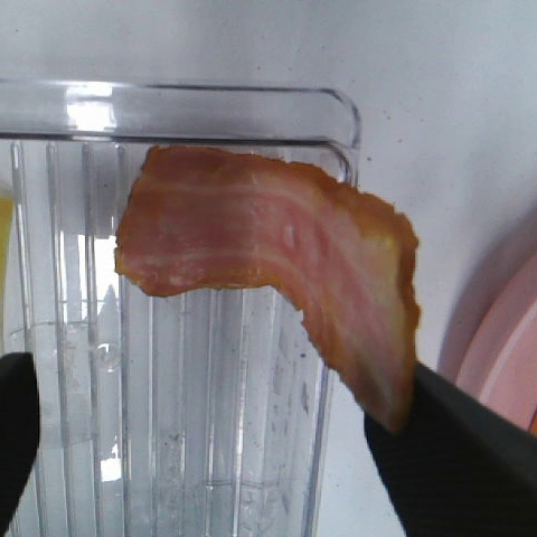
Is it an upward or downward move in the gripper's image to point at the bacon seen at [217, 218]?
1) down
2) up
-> 2) up
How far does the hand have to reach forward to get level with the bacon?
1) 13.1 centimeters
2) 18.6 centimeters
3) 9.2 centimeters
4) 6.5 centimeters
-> 4) 6.5 centimeters
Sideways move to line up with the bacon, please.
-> right by 0.6 centimeters
